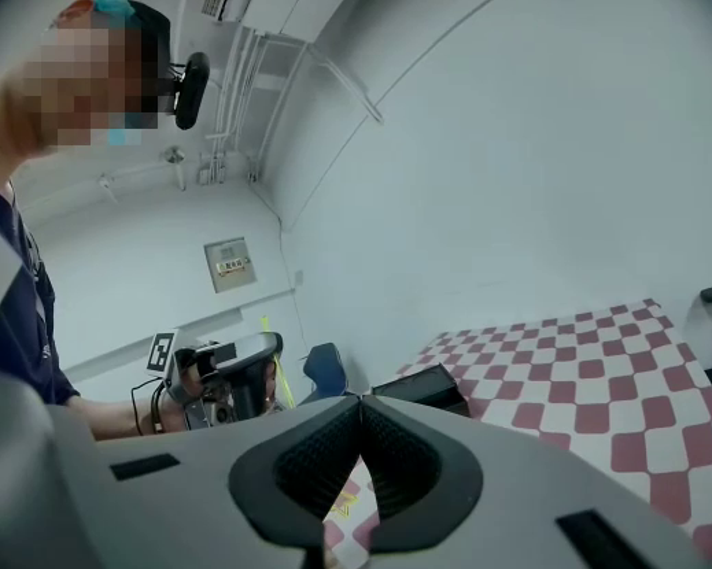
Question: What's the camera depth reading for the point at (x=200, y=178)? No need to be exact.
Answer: 197 cm

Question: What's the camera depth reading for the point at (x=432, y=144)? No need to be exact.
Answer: 87 cm

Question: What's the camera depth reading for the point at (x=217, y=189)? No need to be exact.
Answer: 217 cm

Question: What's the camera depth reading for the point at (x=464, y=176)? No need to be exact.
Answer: 80 cm

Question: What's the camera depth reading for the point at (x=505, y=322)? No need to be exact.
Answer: 82 cm

